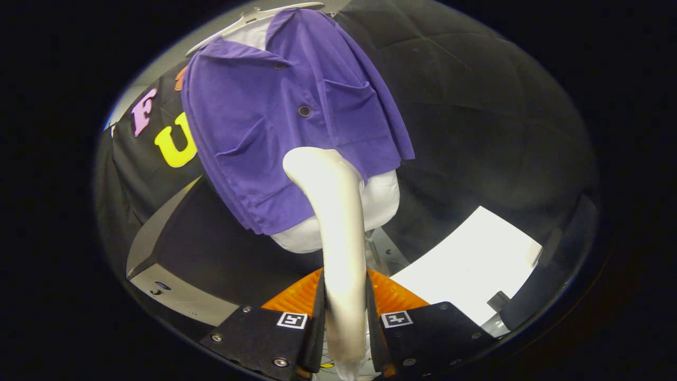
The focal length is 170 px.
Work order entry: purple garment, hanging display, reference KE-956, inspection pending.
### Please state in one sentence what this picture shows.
The picture shows a gripper holding a smooth, white, curved object in front of a purple buttoned garment on a hanger.

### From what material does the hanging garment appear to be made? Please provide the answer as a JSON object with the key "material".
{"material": "fabric"}

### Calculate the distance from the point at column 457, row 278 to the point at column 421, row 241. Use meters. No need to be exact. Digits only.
0.70

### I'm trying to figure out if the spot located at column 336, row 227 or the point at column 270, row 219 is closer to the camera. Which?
spot located at column 336, row 227

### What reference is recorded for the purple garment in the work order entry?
KE-956

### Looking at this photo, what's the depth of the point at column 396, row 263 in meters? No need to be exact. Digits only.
1.06

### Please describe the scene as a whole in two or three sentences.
A purple garment with buttons and pockets hangs in front of dark fabric, with a white, curved object held before it by a gripper with black and orange parts. Colorful letters, including a pink F and a yellow U, are visible on the dark fabric at the left. A bright white rectangular surface lies at the lower right.

